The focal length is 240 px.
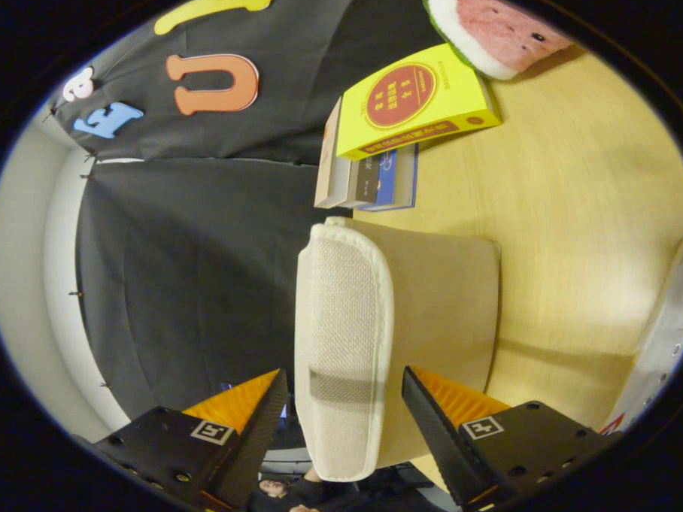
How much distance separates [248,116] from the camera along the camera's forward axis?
0.608 meters

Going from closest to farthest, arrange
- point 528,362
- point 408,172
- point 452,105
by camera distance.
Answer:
point 528,362 < point 452,105 < point 408,172

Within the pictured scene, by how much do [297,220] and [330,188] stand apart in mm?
524

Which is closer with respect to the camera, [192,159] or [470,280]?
[470,280]

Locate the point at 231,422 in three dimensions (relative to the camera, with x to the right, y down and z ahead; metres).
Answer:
(-0.047, 0.078, 0.068)

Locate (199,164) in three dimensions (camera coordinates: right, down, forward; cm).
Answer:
(-61.2, -46.0, 84.1)

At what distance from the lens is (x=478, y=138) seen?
0.237 metres

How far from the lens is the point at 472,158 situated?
25.3cm

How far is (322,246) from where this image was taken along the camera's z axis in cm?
12.1

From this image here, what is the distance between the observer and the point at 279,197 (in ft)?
2.979

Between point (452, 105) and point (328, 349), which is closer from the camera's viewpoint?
point (328, 349)

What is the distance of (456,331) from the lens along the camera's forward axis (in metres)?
0.165

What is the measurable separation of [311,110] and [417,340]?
2.330 feet

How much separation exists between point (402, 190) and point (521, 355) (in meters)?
0.305

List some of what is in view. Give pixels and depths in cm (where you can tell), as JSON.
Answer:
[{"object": "wooden table", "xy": [575, 215]}, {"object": "yellow book", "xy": [417, 101], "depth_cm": 23.8}, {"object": "watermelon plush", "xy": [492, 31]}, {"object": "cream fabric storage box lid", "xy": [439, 305], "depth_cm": 16.0}]

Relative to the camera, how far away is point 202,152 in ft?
2.680

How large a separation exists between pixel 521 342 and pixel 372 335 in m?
0.160

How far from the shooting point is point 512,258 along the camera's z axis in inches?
7.59
